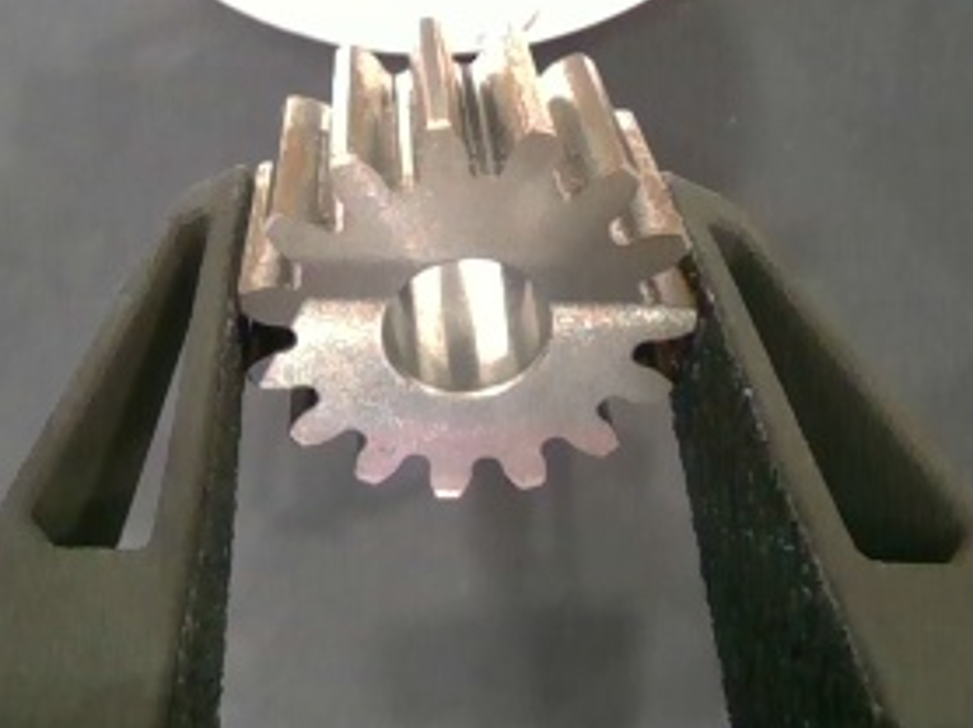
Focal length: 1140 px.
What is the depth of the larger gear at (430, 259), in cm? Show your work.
Real size ~ 3.9 cm
Endpoints: (244, 284), (681, 227)
Size in the image = sqrt((681 - 244)**2 + (284 - 227)**2) = 441 px
Distance from the camera = focal length * real size / size in the image = 1140 * 3.9 / 441 = 10.1 cm
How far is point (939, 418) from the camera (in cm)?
24.8
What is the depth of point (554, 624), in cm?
26.0
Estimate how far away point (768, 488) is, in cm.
8.5
